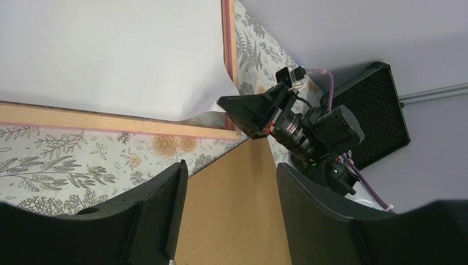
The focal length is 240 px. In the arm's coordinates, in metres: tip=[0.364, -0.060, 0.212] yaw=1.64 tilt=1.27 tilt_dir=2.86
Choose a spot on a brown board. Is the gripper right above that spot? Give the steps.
Brown board: at (233, 232)
Spot straight below the gripper: (106, 176)
Offset right in the picture: about 0.226 m
Offset up in the picture: about -0.086 m
Picture right, in the arm's axes = (cos(yaw), sin(yaw)) = (cos(1.64), sin(1.64)) = (-0.069, 0.998)
Picture up, in the arm's axes = (-sin(yaw), cos(yaw)) = (-0.998, -0.069)
Move = offset right * picture right + offset up * picture up = 0.226 * (-0.069, 0.998) + (-0.086) * (-0.998, -0.069) = (0.070, 0.231) m
Target = tip + move = (0.364, -0.060) + (0.070, 0.231) = (0.434, 0.171) m
Length of the move = sqrt(0.070^2 + 0.231^2) = 0.241 m
Lined up (within 0.02 m)? 0.241 >= 0.02, so no
